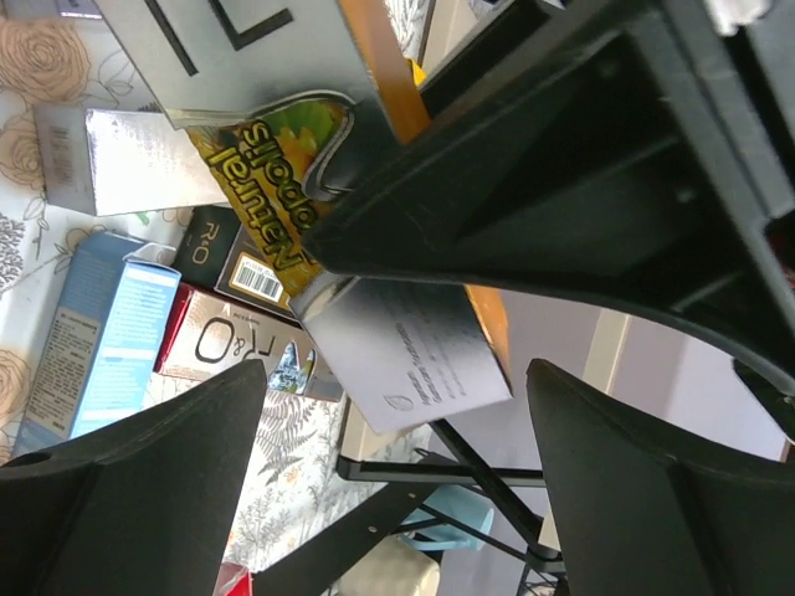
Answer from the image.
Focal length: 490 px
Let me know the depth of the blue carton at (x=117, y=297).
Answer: About 8.6 inches.
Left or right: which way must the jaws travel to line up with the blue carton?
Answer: Left.
